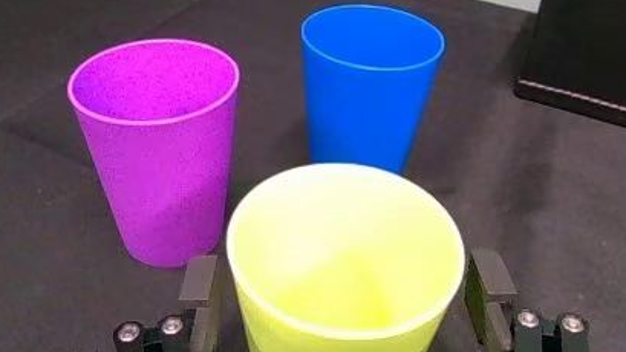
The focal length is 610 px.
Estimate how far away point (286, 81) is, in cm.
39.2
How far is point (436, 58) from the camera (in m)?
0.249
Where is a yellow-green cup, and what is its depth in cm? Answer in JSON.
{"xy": [345, 279], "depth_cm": 20.0}
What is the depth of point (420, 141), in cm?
34.2
